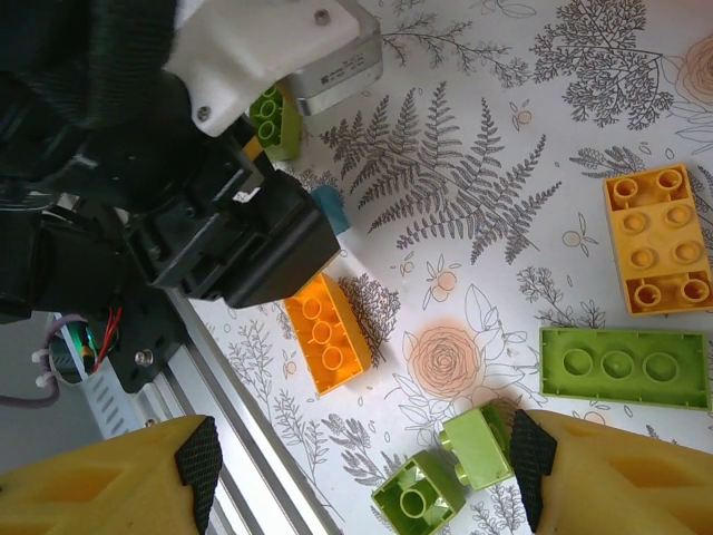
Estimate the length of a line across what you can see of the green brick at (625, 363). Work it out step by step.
Actual size ~ 3.0 cm
Opposite edges: (624, 400), (627, 330)
Size in pixels = sqrt((627 - 624)**2 + (400 - 330)**2) = 70 px
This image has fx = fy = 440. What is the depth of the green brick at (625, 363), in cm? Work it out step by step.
Distance from the camera = focal length * actual size / size in pixels = 440 * 3.0 / 70 = 18.9 cm
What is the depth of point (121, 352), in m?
0.34
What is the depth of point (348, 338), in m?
0.24
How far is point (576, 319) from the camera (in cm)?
21.0
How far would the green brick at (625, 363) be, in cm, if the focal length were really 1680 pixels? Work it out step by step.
Distance from the camera = focal length * actual size / size in pixels = 1680 * 3.0 / 70 = 72.0 cm
